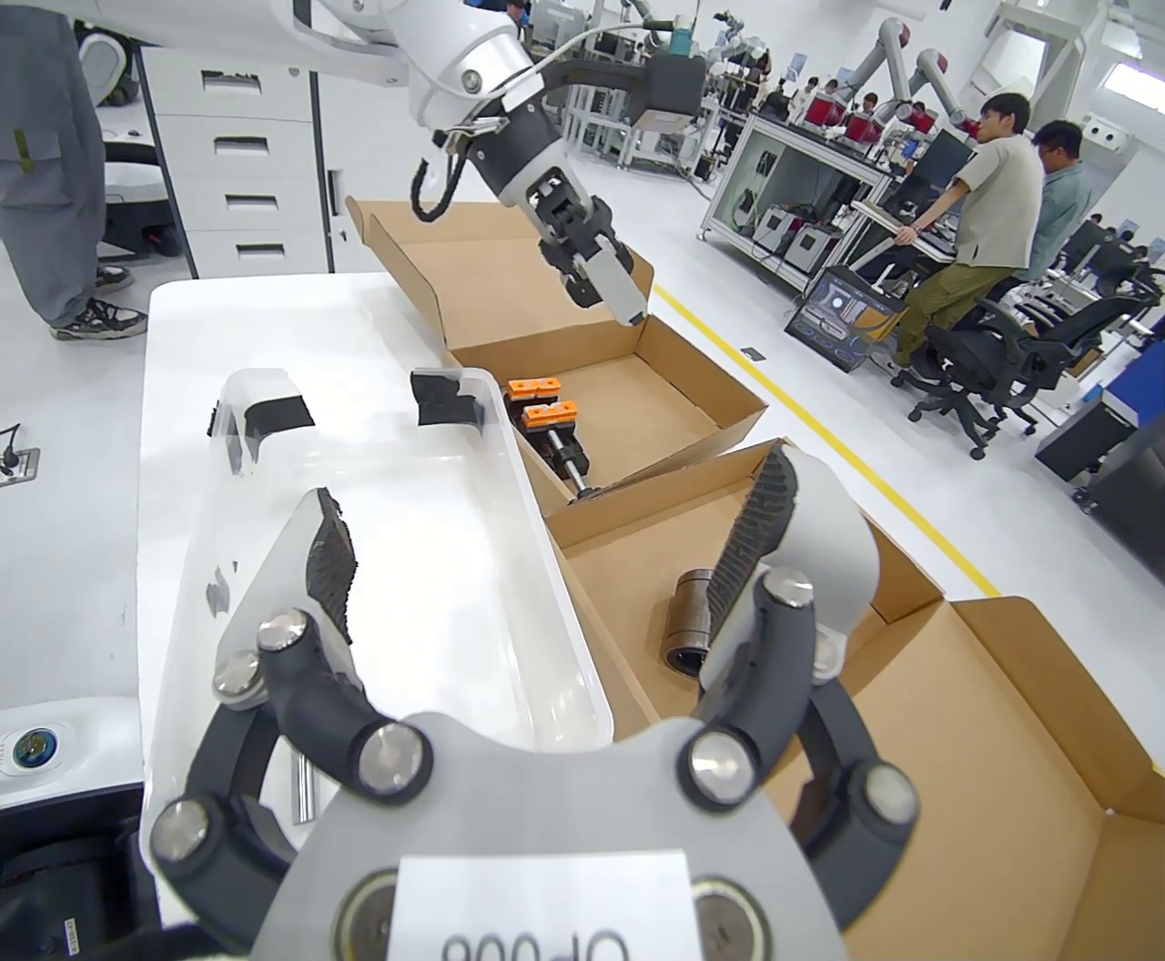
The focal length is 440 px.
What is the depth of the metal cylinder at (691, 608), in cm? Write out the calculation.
Actual span ~ 8.0 cm
Edge pixels: (680, 672), (699, 568)
Span in pixels = sqrt((699 - 680)**2 + (672 - 568)**2) = 106 px
Depth = focal length * actual span / span in pixels = 440 * 8.0 / 106 = 33.2 cm
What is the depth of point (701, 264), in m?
3.068
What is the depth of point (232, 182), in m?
1.004
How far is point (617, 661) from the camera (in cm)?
26.8
